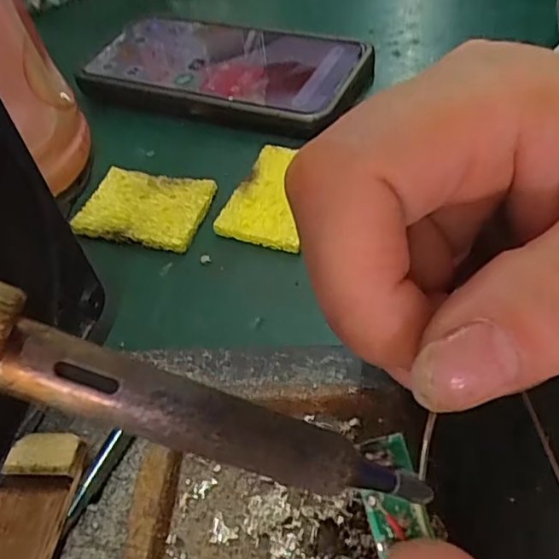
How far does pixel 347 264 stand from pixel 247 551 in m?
0.10

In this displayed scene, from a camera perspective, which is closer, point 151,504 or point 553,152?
point 553,152

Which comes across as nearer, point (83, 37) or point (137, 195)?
point (137, 195)

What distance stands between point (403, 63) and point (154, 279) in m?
0.18

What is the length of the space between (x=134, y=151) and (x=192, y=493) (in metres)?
0.18

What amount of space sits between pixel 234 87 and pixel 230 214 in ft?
0.30

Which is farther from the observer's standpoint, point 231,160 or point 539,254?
point 231,160

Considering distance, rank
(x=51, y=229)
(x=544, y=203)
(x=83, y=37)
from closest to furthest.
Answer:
(x=544, y=203)
(x=51, y=229)
(x=83, y=37)

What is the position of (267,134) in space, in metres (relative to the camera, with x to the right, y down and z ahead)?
(-0.006, -0.071, 0.285)

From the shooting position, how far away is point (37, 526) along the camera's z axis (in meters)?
0.15

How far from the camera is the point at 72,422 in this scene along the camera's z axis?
183 millimetres

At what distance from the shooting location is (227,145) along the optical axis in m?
0.29

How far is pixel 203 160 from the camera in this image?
28.4 cm

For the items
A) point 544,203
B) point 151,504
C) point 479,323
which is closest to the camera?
point 479,323

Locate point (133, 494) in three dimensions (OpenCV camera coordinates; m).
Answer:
(-0.041, 0.061, 0.164)

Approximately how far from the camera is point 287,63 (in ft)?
1.00

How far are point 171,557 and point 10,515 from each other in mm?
46

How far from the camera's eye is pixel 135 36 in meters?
0.34

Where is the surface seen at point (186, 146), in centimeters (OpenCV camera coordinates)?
(-4.7, -6.7, 29.1)

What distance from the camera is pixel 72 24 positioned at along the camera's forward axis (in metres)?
0.40

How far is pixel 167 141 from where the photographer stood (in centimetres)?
29.3

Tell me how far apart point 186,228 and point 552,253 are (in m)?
0.17

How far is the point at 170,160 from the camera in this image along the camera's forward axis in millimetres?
289
